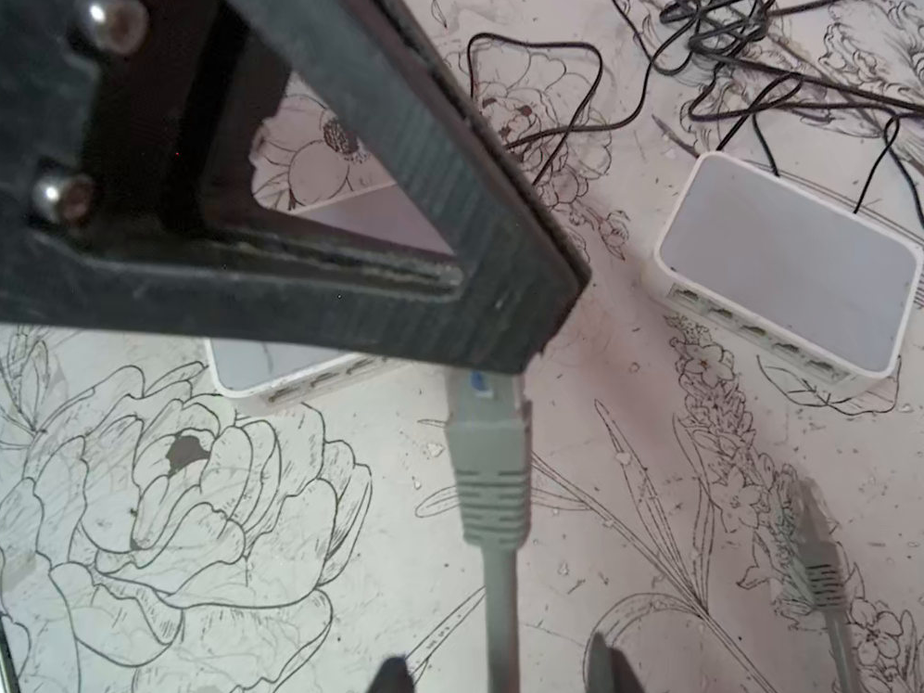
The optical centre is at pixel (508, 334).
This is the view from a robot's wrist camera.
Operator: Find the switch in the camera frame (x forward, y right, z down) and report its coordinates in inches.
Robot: (10.3, 4.7, -0.9)
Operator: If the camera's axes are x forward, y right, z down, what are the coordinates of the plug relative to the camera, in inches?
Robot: (3.8, -0.1, 0.7)
